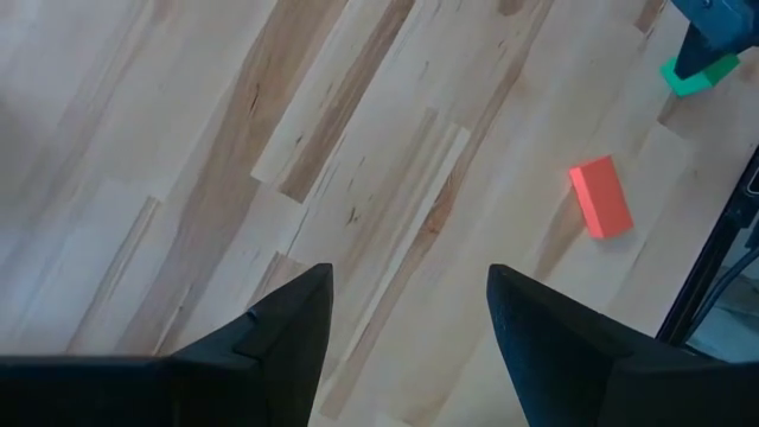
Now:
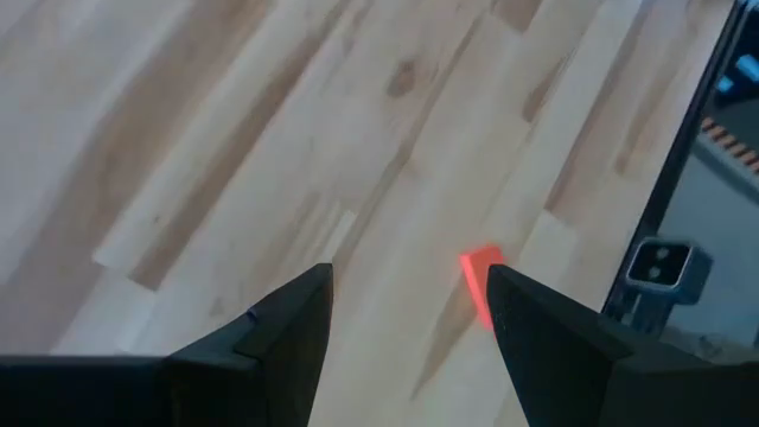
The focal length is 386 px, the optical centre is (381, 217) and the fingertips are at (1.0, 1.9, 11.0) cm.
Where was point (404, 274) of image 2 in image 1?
[516, 187]
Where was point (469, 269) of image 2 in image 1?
[579, 182]
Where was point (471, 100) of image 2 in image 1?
[582, 11]
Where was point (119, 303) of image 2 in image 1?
[273, 212]
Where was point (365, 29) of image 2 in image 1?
out of view
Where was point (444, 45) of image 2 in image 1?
out of view
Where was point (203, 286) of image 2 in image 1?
[339, 200]
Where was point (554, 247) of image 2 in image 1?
[667, 159]
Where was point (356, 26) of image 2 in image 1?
out of view
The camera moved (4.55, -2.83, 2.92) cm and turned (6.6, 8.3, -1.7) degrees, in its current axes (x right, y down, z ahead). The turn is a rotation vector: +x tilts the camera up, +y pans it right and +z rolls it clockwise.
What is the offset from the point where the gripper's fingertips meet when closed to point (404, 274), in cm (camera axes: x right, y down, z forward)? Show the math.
Same point in image 1: (516, 187)
Lens distortion: small
Corrected for the turn = (516, 187) rotated by (-6.6, -8.3, 1.7) degrees = (456, 235)
Parallax in x = 456 - 404 = 52 px
Pixels from centre = 456 - 381 = 75 px
Depth = (focal length × move right - pixels from centre × move ahead) / parallax = (386 × 4.55 - 75 × 2.92) / 52 = (1756.3 - 219) / 52 = 1537.3 / 52 = 29.6 cm
Right of the camera = (x - centre x) × depth / focal length = (404 - 381) × 29.6 / 386 = 1.8 cm
Down from the camera = (y - centre y) × depth / focal length = (274 - 217) × 29.6 / 386 = 4.4 cm
From the fingertips = (right, down, depth) - fingertips = (1.8, 4.4, 29.6) - (1.0, 1.9, 11.0) = (0.8, 2.5, 18.6) cm
Would closing now pinch that exact spot? no
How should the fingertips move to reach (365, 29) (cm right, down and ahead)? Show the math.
Same point in image 1: out of view, so can't triangulate
Depth ≈ 29.5 cm
Right of the camera = (x - centre x) × depth / focal length = (365 - 381) × 29.5 / 386 = -1.2 cm
Down from the camera = (y - centre y) × depth / focal length = (29 - 217) × 29.5 / 386 = -14.4 cm
From the fingertips = (right, down, depth) - fingertips = (-1.2, -14.4, 29.5) - (1.0, 1.9, 11.0) = (-2.2, -16.3, 18.5) cm
Would closing now pinch that exact spot? no
